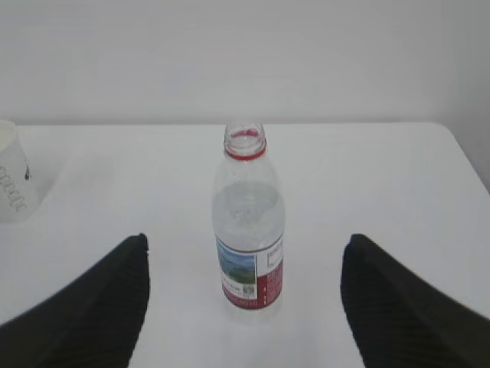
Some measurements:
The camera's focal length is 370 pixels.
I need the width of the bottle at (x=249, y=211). around 6.0 cm
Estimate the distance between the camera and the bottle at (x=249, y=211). around 29.7 cm
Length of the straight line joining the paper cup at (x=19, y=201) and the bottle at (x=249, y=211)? around 33.9 cm
